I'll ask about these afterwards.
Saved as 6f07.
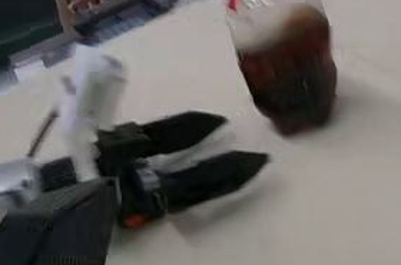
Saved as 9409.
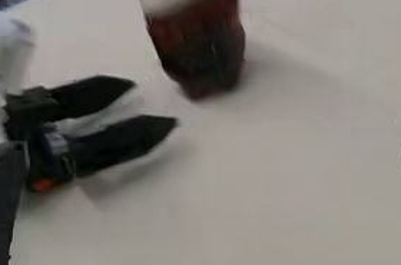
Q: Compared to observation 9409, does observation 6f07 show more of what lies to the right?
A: no
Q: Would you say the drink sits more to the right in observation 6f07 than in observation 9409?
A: yes
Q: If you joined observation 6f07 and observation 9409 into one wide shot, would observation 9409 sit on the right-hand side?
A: yes
